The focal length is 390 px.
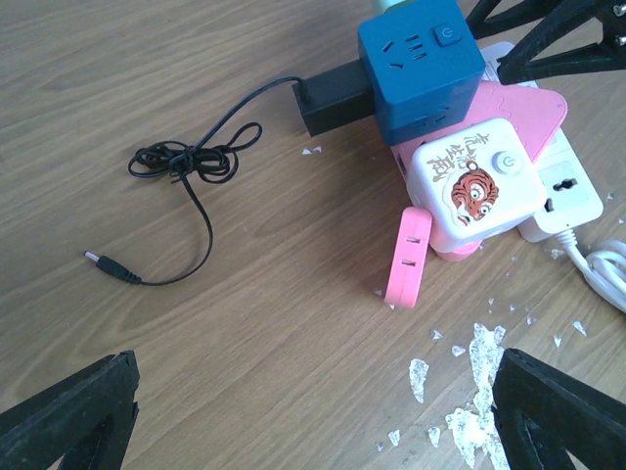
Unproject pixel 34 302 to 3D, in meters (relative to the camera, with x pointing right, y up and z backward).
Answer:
(-0.157, -0.036, -0.216)

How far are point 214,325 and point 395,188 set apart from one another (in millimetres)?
164

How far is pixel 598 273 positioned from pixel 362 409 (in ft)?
0.707

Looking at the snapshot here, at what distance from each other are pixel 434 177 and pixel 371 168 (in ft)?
0.304

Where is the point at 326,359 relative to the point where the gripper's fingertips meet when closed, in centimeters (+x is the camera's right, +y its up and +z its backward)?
(0.8, -4.2, -14.7)

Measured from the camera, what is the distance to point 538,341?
0.280 m

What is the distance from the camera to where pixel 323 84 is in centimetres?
24.4

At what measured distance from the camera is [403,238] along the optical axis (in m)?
0.208

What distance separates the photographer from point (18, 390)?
201 mm

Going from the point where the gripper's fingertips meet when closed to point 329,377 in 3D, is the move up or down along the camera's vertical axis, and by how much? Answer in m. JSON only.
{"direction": "down", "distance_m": 0.052}

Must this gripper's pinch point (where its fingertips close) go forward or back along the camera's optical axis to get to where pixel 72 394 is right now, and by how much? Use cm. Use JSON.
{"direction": "back", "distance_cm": 2.4}

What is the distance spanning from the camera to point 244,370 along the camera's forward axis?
0.229 m

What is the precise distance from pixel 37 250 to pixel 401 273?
0.692ft

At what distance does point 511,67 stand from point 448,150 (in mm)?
81

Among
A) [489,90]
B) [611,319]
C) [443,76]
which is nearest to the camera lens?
[443,76]

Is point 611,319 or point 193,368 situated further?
point 611,319

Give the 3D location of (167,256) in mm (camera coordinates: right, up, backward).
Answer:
(-90, -11, -240)

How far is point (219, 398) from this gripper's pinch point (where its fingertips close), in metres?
0.149

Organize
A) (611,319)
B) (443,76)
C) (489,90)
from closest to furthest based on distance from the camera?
(443,76), (489,90), (611,319)

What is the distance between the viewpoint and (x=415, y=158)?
0.692 ft

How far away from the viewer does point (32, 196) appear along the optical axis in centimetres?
23.3

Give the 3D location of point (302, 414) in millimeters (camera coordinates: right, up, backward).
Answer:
(-5, -105, -229)

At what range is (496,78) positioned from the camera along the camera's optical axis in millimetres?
304

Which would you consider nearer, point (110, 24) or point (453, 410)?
point (453, 410)

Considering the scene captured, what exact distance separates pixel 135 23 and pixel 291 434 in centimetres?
30.9

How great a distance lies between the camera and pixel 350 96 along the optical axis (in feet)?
0.789

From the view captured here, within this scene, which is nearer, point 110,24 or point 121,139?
point 121,139
